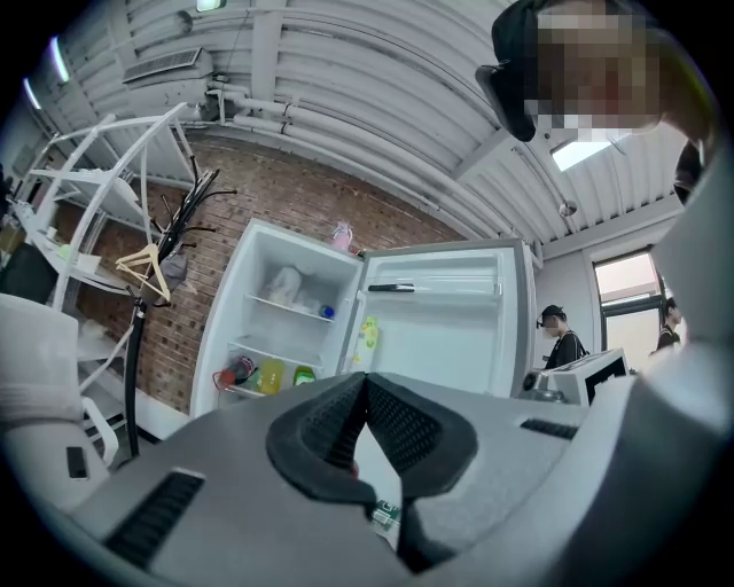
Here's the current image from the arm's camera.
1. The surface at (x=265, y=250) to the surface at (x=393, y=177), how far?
Around 131.5 centimeters
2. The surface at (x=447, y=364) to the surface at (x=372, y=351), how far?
Around 18.9 centimeters
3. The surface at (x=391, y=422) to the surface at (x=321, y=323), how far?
Around 96.8 centimeters
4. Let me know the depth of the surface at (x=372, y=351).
Around 43.8 centimeters
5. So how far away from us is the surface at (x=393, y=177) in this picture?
Around 139.5 centimeters
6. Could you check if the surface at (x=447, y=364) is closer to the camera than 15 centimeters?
No
